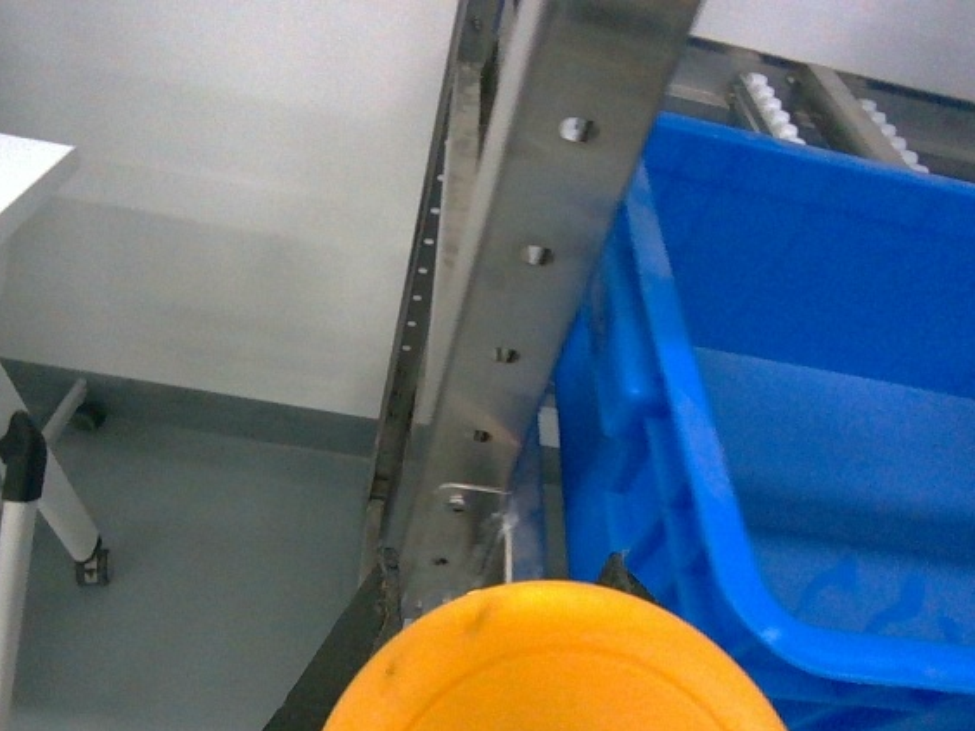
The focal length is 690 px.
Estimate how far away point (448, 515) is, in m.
0.378
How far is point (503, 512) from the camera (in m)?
0.372
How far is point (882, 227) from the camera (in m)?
0.444
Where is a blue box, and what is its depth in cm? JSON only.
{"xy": [768, 398], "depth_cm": 49.9}
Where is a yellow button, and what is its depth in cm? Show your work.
Position in the image: (560, 728)
Endpoints: (336, 705), (771, 705)
Apparent size = 771 − 336 = 435 px
True size ≈ 4.1 cm
Depth = focal length × true size / apparent size = 690 × 4.1 / 435 = 6.5 cm
